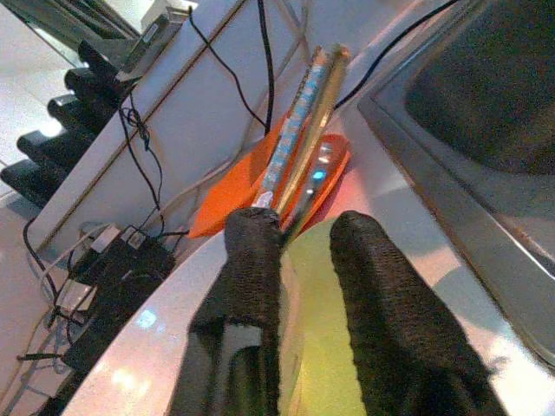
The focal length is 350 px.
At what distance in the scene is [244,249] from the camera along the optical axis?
0.251 ft

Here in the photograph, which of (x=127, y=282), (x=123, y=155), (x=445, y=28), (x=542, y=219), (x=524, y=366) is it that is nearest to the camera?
(x=524, y=366)

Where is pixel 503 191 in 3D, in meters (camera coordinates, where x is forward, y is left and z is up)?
(0.166, -0.107, 0.008)

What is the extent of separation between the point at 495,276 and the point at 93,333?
1.269ft

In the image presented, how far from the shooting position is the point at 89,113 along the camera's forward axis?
0.597m

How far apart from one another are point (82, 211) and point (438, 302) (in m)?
0.682

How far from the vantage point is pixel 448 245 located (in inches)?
6.86

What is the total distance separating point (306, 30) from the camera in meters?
0.471

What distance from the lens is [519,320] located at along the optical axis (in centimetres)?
12.1

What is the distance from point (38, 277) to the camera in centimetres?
62.7

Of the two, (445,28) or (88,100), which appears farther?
(88,100)

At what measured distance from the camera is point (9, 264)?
60.6 cm

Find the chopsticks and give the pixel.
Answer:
[298,131]

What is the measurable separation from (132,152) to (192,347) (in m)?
0.547

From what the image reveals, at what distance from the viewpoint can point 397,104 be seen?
36.8 cm

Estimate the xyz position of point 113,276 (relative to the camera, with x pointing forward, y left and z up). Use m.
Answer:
(0.538, 0.259, -0.106)

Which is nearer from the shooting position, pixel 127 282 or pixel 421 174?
pixel 421 174

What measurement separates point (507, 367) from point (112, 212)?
25.00 inches
